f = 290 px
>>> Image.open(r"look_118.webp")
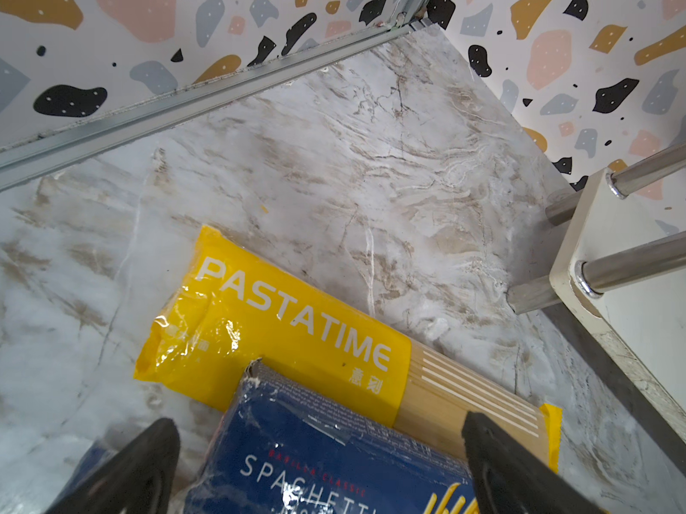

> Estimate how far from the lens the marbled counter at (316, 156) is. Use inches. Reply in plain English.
I'd say 10.4 inches.
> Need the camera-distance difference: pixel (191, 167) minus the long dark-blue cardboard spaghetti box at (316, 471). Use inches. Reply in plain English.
3.0 inches behind.
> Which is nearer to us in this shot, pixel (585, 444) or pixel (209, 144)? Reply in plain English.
Pixel (209, 144), I think.
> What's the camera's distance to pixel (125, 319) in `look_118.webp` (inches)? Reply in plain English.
Roughly 6.2 inches from the viewpoint.
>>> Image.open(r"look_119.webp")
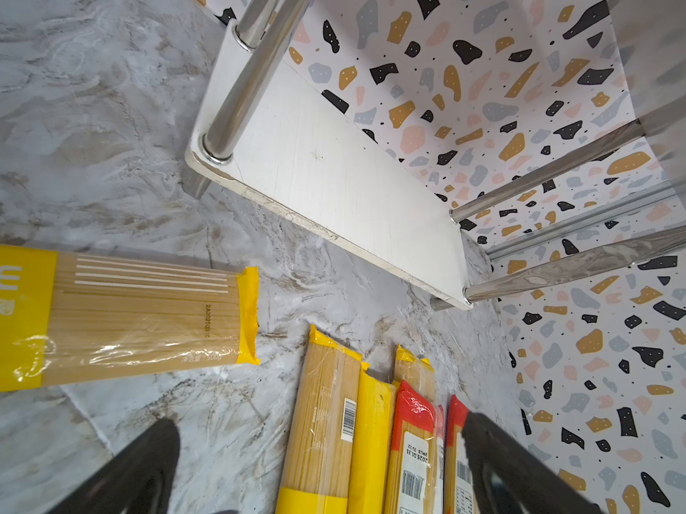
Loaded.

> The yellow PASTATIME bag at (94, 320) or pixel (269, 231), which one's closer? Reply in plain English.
The nearer one is the yellow PASTATIME bag at (94, 320).
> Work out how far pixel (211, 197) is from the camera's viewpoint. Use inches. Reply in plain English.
Approximately 12.1 inches.
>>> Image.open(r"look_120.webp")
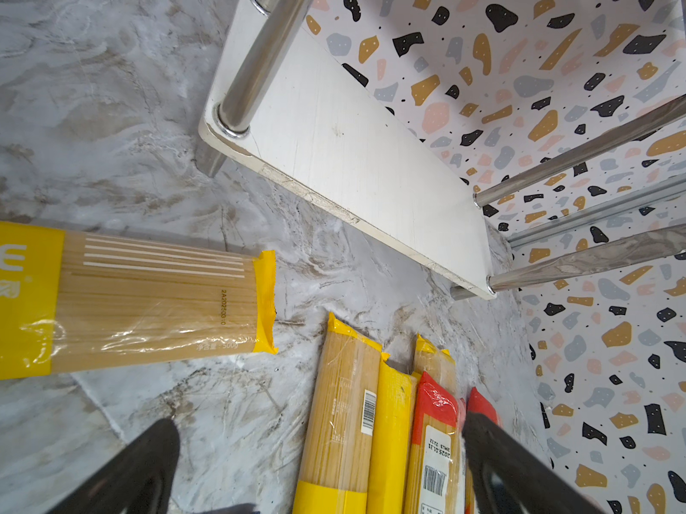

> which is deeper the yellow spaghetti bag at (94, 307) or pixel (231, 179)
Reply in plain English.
Pixel (231, 179) is more distant.
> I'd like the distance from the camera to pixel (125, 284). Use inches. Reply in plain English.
The depth is 7.2 inches.
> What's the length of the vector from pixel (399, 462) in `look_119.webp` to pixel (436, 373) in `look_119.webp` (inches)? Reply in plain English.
About 8.2 inches apart.
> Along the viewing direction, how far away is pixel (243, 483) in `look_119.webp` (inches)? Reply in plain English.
I'd estimate 9.4 inches.
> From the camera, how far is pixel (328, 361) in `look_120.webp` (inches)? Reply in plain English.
I'd say 11.5 inches.
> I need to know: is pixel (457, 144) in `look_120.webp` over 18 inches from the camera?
Yes.
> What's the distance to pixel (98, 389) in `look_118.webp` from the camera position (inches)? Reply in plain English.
Maybe 5.6 inches.
